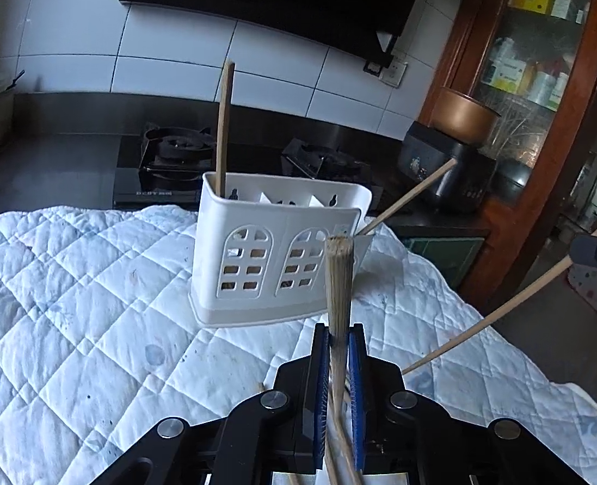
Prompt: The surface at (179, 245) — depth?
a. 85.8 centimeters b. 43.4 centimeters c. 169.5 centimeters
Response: b.

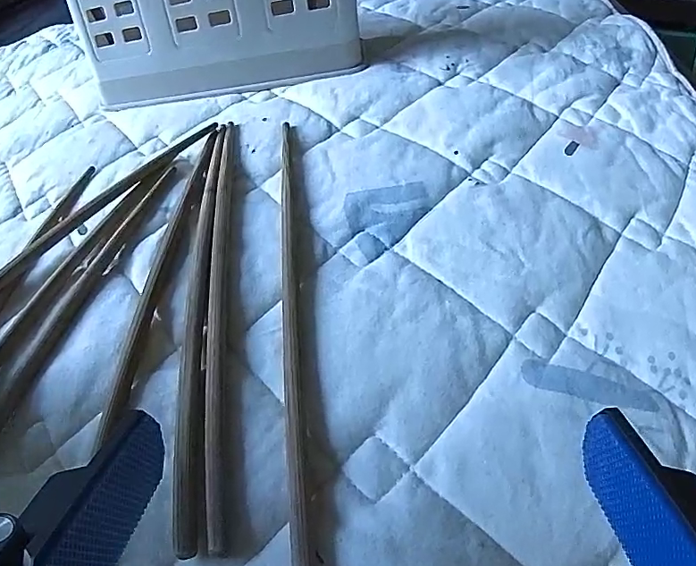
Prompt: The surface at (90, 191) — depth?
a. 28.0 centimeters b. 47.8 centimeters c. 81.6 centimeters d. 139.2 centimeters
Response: a.

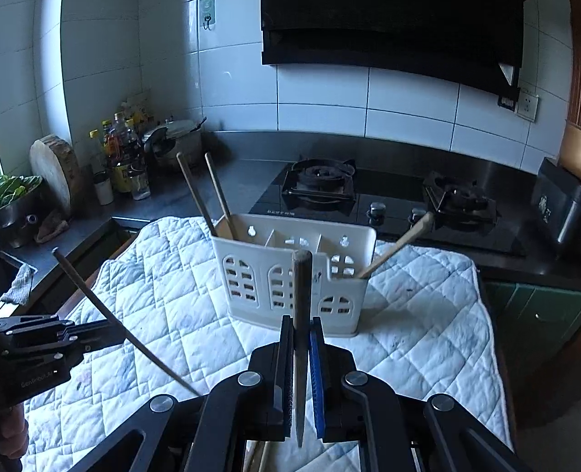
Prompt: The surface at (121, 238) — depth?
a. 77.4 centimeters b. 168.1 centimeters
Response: a.

